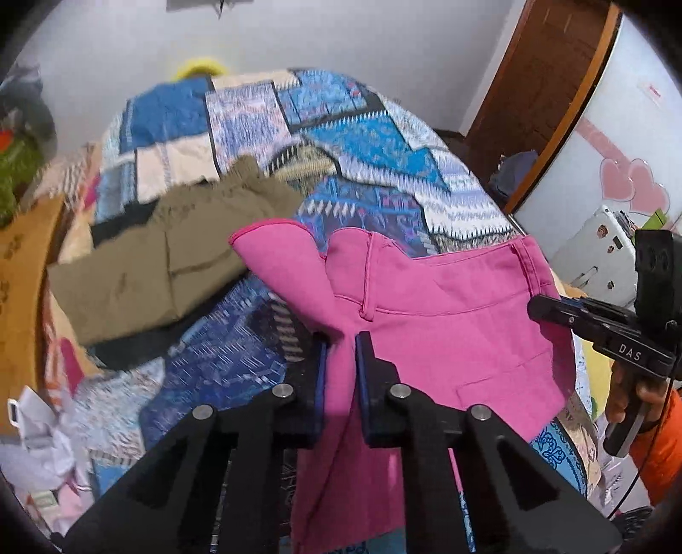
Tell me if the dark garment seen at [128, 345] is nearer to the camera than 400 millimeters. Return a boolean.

true

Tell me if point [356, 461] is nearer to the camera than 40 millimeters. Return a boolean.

false

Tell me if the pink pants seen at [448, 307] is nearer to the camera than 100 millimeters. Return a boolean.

false

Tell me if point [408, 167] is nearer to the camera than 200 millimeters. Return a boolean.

false

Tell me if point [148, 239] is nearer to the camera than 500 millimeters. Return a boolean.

true

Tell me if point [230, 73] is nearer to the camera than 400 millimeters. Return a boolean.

false

